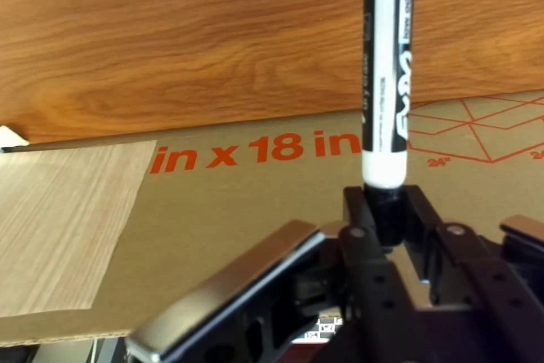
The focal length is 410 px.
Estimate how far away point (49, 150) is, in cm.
33.7
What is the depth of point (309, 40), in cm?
28.7
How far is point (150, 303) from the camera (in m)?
0.222
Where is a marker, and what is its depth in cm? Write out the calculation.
Position in the image: (384, 54)
Edge pixels: (362, 75), (410, 76)
Span in the image = sqrt((410 - 362)^2 + (76 - 75)^2) = 48 px
Physical span ≈ 1.7 cm
Distance from the camera = focal length * physical span / span in the image = 410 * 1.7 / 48 = 14.5 cm
